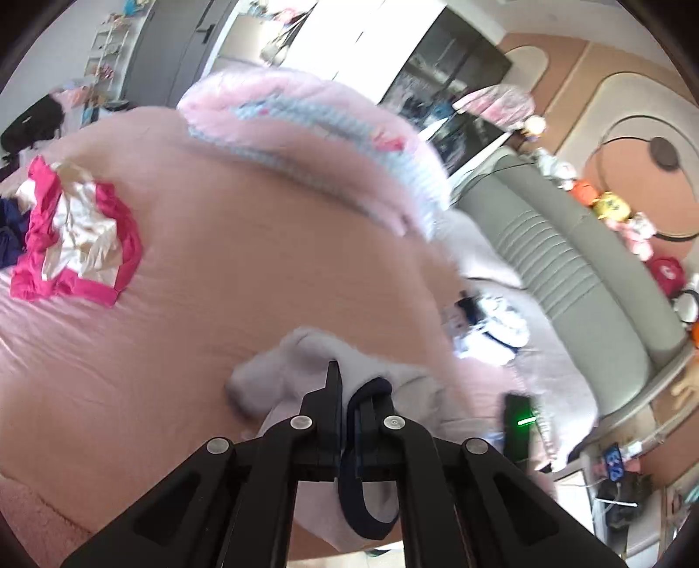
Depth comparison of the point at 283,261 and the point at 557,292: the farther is the point at 557,292.
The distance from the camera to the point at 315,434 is 7.3 cm.
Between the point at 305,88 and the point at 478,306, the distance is 74.2 cm.
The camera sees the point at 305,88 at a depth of 59.4 cm.
